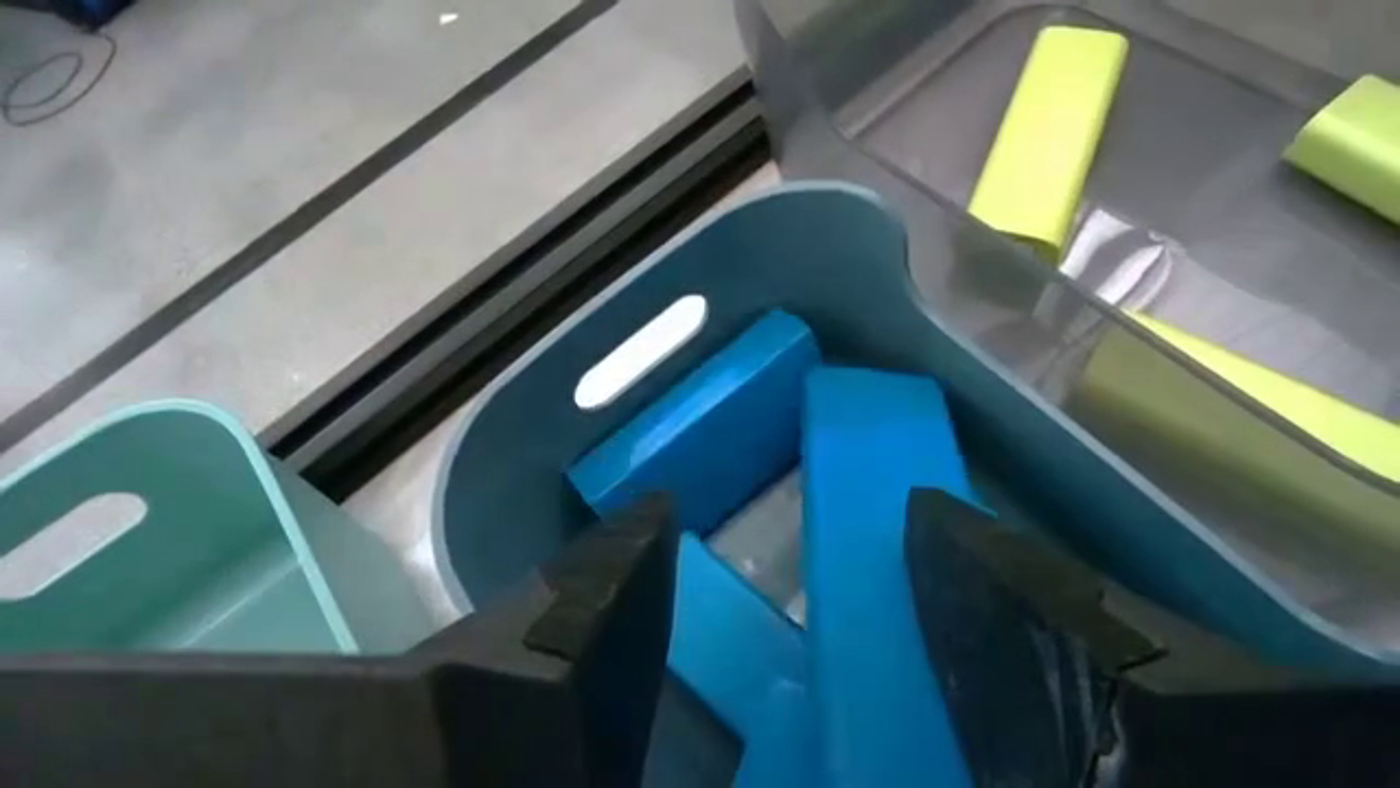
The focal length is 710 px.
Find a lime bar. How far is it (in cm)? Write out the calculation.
Position in the image: (1029, 189)
Edges: (1005, 119), (1095, 152)
Size in the image = sqrt((1095 - 1005)^2 + (152 - 119)^2) = 96 px
Physical size ≈ 2.5 cm
Depth = focal length * physical size / size in the image = 710 * 2.5 / 96 = 18.5 cm
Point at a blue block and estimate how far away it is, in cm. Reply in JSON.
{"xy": [707, 447], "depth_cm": 15.8}
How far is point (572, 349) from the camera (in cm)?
13.7
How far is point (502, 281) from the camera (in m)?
0.20
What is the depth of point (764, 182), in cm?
21.5
